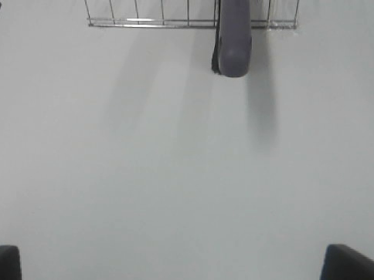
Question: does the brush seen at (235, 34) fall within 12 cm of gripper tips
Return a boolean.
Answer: false

